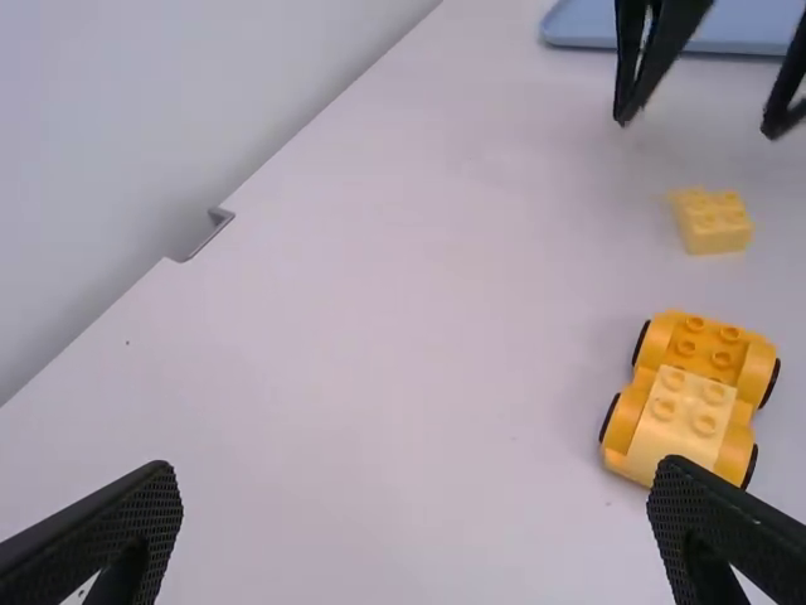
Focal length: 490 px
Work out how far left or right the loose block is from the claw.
Estimate: 18.0 cm to the right.
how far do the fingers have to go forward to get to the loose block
That'd be 21.7 cm.
